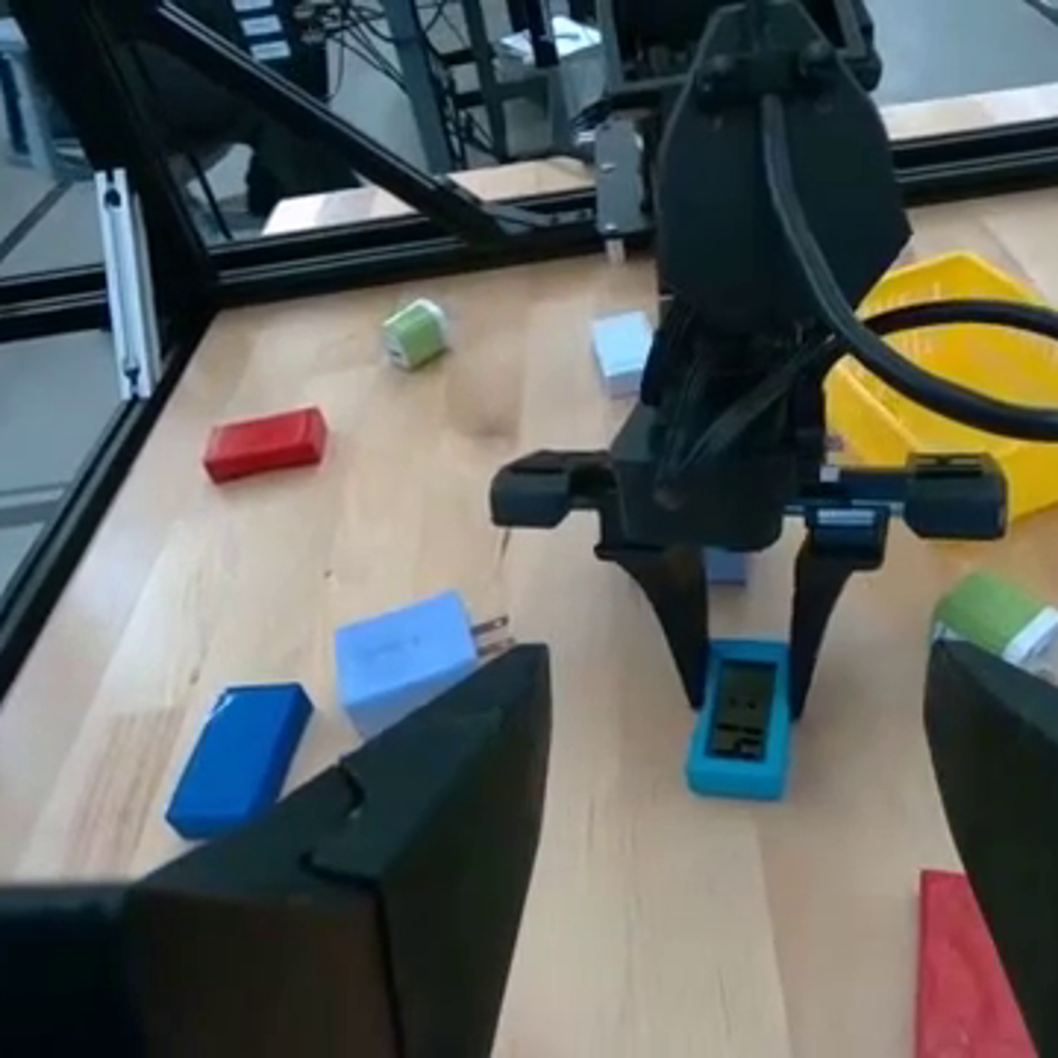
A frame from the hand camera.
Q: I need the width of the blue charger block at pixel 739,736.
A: roughly 3.3 cm
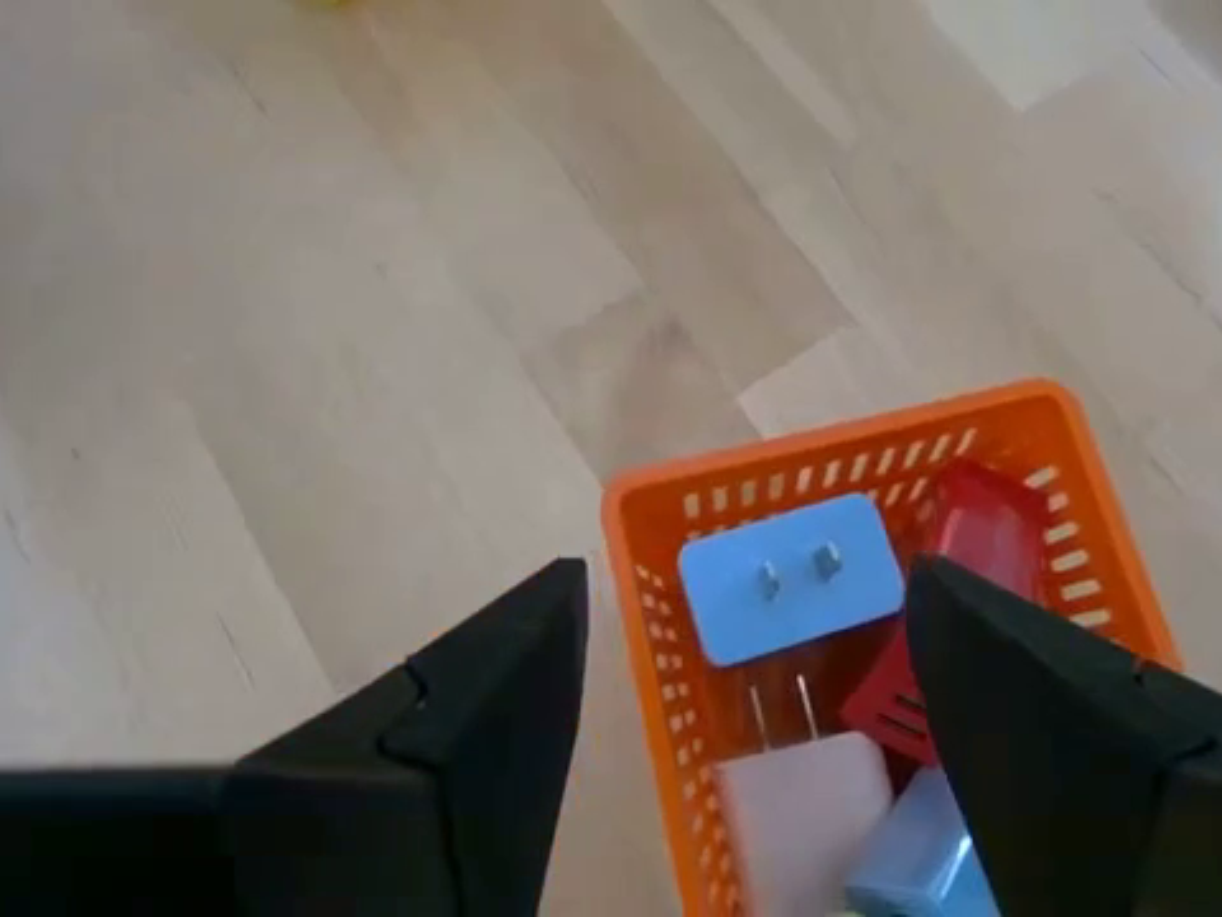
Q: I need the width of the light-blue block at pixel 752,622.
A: roughly 2.7 cm
